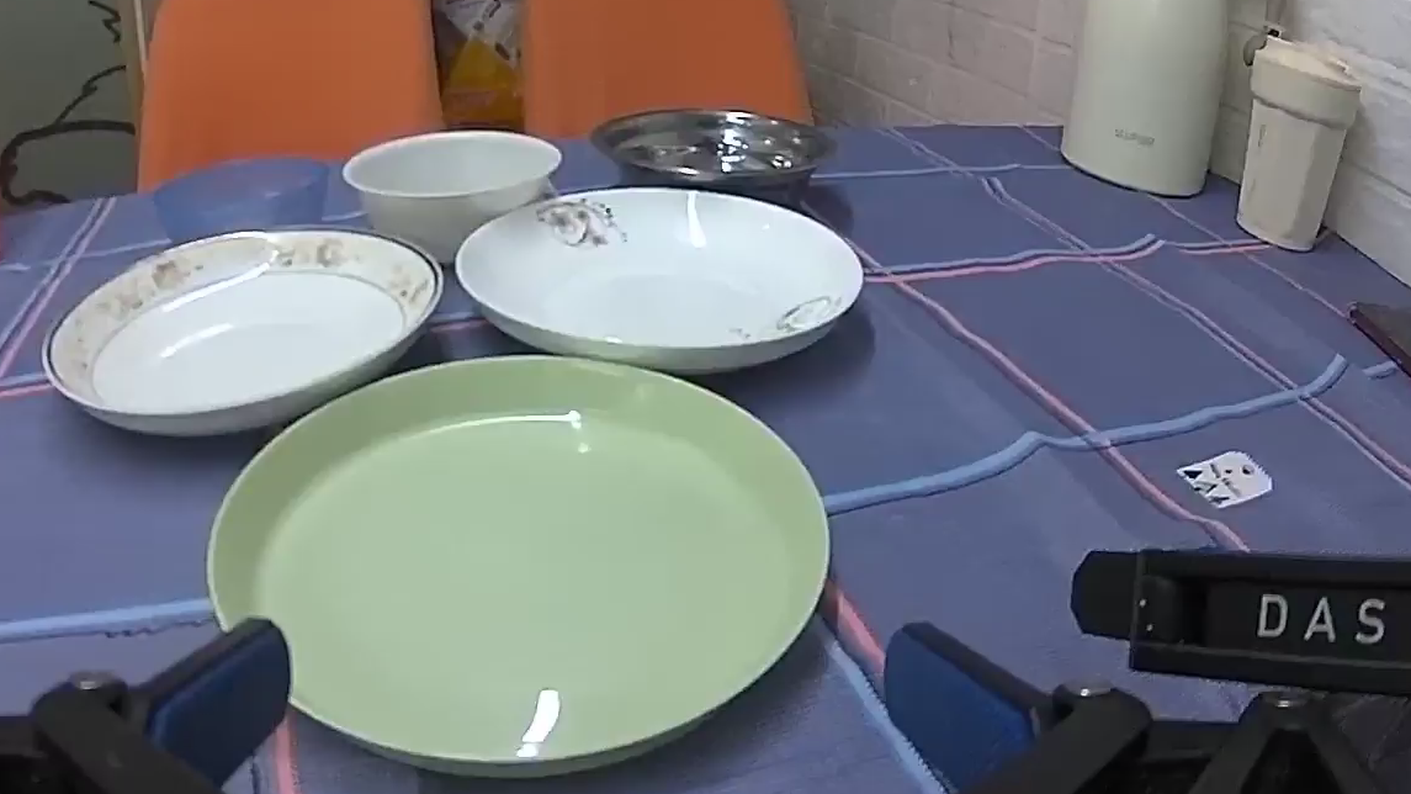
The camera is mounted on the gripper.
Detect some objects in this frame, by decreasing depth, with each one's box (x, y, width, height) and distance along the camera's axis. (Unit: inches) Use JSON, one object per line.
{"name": "metal bowl", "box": [592, 110, 244, 90], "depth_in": 21.4}
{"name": "white bowl", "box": [344, 131, 218, 133], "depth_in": 19.8}
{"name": "blue bowl", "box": [152, 158, 182, 85], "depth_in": 19.7}
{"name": "white cup", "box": [1237, 38, 125, 214], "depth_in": 18.1}
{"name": "white plate", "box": [456, 187, 407, 188], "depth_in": 17.1}
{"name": "white plate", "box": [43, 231, 399, 205], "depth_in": 15.3}
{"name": "green plate", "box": [208, 358, 620, 416], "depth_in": 10.6}

